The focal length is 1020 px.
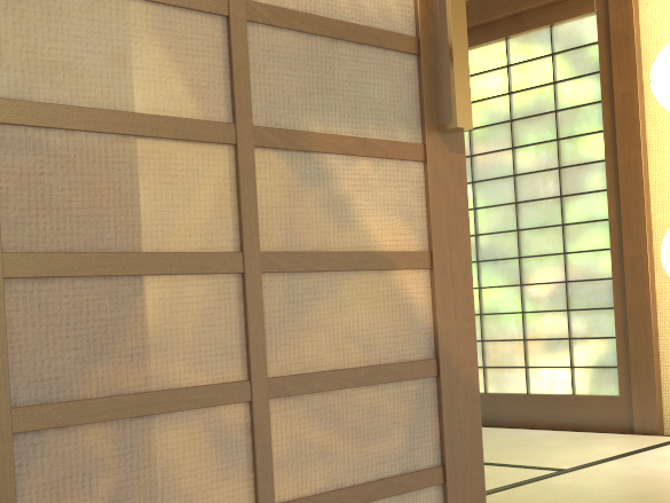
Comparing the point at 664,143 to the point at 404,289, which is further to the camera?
the point at 664,143

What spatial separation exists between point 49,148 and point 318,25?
493 mm

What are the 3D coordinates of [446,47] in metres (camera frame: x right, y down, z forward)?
(0.19, -0.35, 1.76)

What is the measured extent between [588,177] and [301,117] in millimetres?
3869

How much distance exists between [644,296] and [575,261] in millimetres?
487

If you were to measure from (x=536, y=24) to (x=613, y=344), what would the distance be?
174 cm

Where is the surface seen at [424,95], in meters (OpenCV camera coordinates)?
(0.15, -0.26, 1.71)

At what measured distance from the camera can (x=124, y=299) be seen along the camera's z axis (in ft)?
4.33

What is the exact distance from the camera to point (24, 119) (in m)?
1.25

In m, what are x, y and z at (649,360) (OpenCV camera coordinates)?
(1.53, 0.53, 4.81)

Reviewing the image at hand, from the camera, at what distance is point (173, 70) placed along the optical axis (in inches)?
55.1

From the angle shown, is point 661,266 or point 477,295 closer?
point 661,266

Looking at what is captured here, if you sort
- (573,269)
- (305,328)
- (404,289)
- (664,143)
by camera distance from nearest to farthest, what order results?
(305,328) < (404,289) < (664,143) < (573,269)

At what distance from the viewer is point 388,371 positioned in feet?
5.30

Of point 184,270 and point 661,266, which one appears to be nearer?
point 184,270

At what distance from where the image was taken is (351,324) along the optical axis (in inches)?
62.0

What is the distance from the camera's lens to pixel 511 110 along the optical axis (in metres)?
5.53

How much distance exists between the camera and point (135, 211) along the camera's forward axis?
1341mm

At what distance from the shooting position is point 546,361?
5357 millimetres

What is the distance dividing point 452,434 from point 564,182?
378 cm

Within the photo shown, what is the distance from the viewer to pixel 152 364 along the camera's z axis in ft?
4.39

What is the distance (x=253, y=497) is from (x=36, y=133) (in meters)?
0.57

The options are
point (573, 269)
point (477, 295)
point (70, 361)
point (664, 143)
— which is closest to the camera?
point (70, 361)
